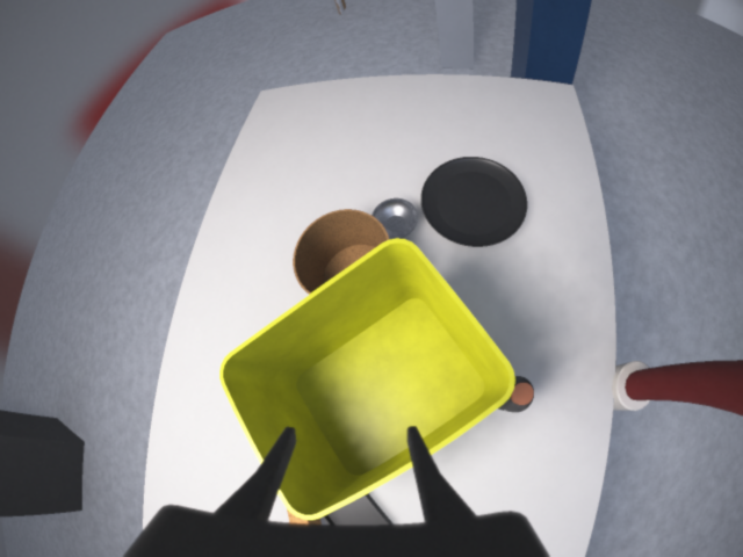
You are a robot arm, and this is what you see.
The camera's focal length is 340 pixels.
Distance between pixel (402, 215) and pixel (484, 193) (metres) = 0.177
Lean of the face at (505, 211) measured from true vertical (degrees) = 88
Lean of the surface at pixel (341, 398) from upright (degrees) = 90
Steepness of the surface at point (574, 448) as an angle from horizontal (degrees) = 0
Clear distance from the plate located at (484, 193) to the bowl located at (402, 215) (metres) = 0.013
